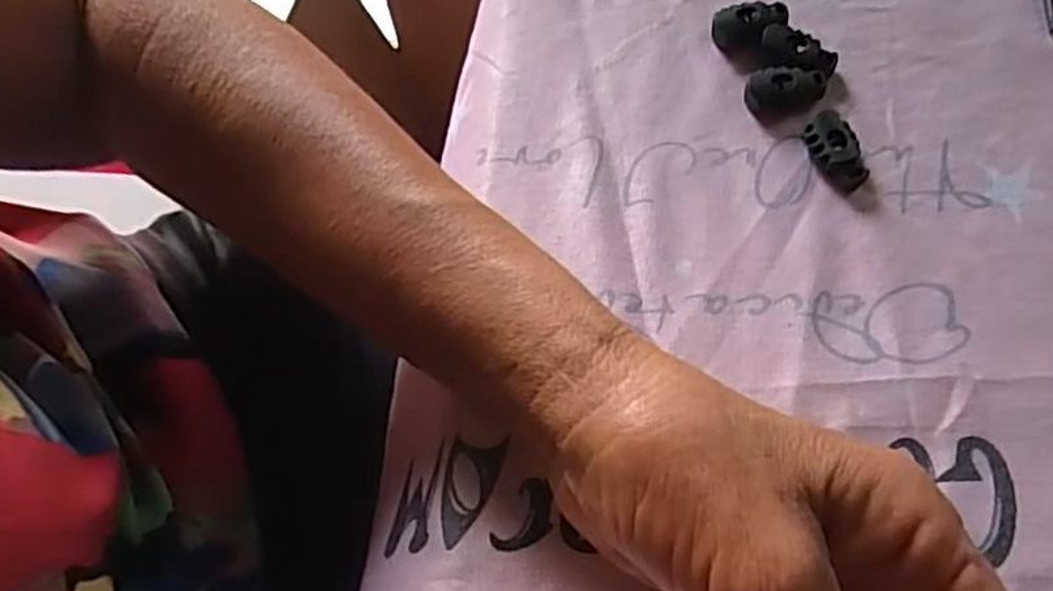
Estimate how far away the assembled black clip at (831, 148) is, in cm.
28.0
